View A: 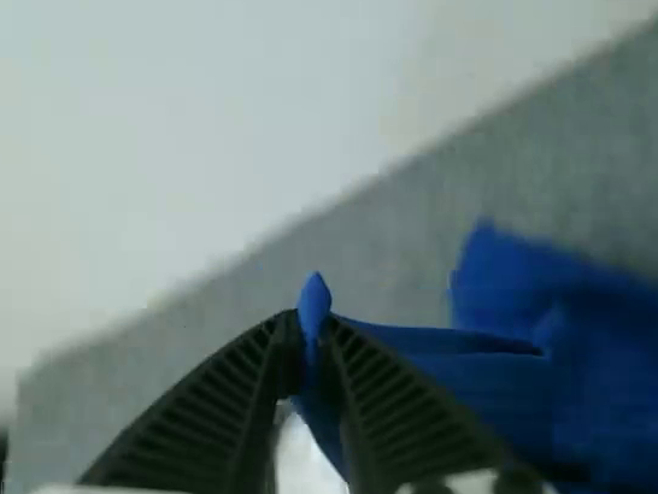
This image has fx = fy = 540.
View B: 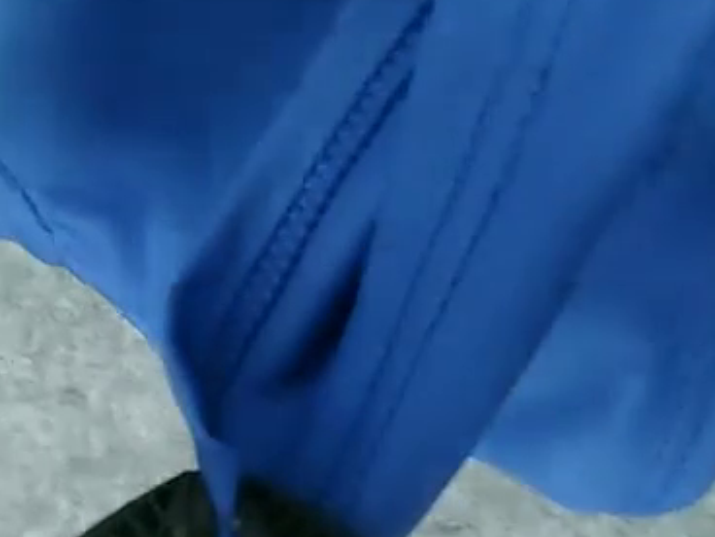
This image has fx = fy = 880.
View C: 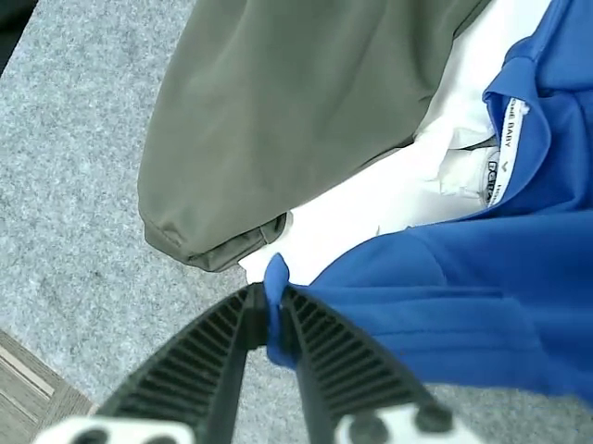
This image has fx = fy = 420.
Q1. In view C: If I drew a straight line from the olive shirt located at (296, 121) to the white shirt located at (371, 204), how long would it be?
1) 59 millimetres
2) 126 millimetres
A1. 1

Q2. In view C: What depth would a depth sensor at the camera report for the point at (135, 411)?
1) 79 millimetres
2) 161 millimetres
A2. 1

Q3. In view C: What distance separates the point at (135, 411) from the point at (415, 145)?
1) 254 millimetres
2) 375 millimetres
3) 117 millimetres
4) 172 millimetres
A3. 4

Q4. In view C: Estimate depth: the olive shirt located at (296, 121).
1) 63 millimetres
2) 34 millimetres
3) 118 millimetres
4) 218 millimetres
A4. 4

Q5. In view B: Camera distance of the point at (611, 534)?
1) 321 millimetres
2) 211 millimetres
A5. 2

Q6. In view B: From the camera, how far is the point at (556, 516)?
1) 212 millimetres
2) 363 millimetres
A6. 1

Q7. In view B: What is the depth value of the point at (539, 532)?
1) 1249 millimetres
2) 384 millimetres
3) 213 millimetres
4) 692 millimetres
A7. 3

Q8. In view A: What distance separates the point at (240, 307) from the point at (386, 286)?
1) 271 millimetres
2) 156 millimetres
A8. 2

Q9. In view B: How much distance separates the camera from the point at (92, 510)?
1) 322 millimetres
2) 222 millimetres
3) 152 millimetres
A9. 2

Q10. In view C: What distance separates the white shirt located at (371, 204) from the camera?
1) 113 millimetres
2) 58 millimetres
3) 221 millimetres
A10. 3

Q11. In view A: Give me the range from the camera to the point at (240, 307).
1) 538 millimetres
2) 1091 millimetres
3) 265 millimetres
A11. 1

